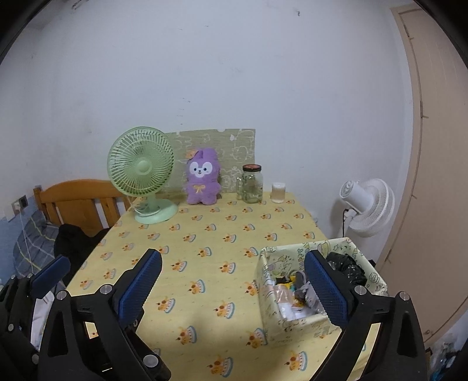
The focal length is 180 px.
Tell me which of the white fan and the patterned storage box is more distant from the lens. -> the white fan
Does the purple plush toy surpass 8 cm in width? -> yes
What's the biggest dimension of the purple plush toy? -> 22.1 cm
